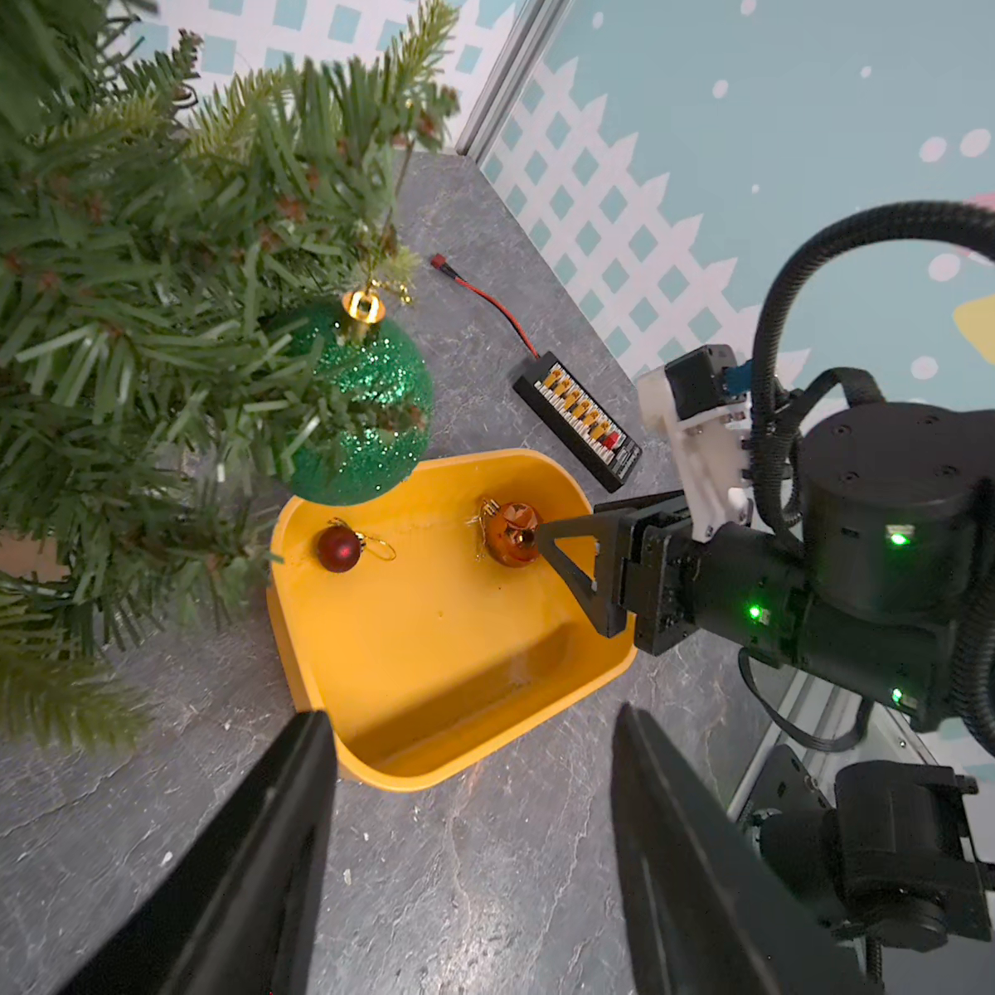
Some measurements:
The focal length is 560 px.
Suppose this picture is shown in an ordinary, unmirrored preview. Does the orange-gold ball at (510, 535) appear on the right or left side of the green ball at (360, 405)?
[A] right [B] left
A
If the orange-gold ball at (510, 535) were shoved straight away from the green ball at (360, 405), which way would it slide in the camera's view, right or left?
[A] left [B] right
B
Would a stick that only spans the distance from the camera to the orange-gold ball at (510, 535) be long enough to touch the green ball at (360, 405) from the camera?
[A] no [B] yes
B
